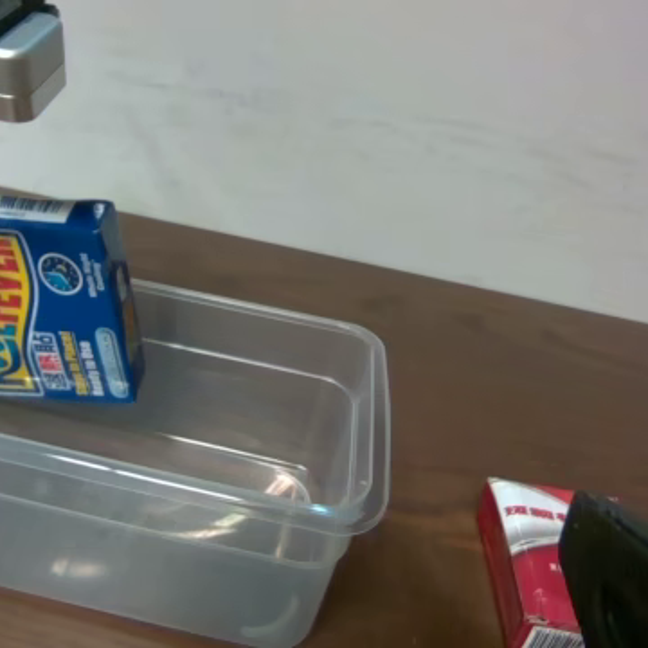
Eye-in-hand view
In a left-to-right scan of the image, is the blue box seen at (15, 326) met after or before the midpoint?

Before.

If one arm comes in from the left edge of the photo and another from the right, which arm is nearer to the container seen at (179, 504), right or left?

Left.

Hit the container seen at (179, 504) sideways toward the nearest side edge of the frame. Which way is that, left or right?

Left.

